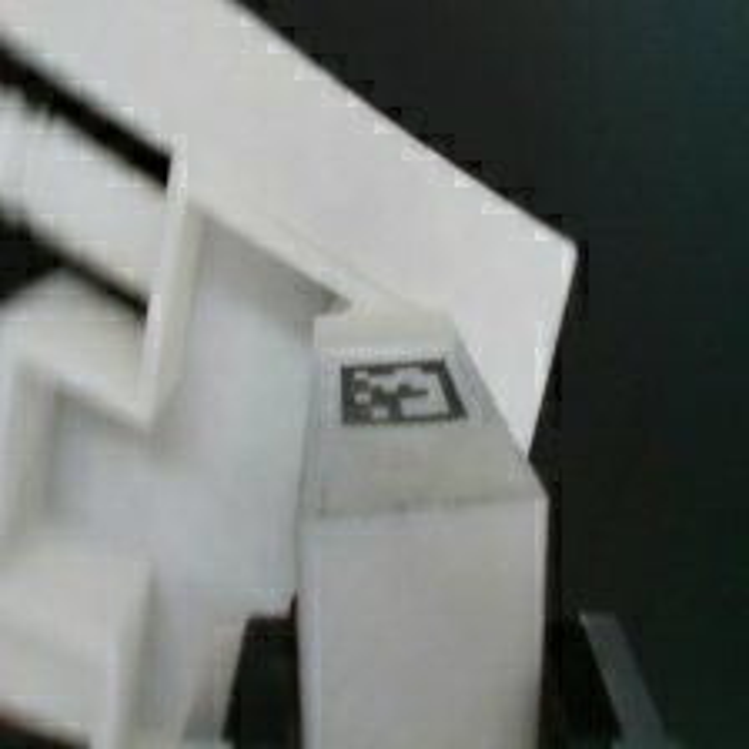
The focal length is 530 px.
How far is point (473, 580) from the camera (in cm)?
6.5
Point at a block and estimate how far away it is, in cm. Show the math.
Pixel: (409, 503)
Edge pixels: (302, 528), (546, 528)
Size in pixels = 546 − 302 = 244 px
True size ≈ 3.0 cm
Distance from the camera = focal length × true size / size in pixels = 530 × 3.0 / 244 = 6.5 cm
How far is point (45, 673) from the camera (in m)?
0.14
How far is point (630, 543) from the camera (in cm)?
17.0
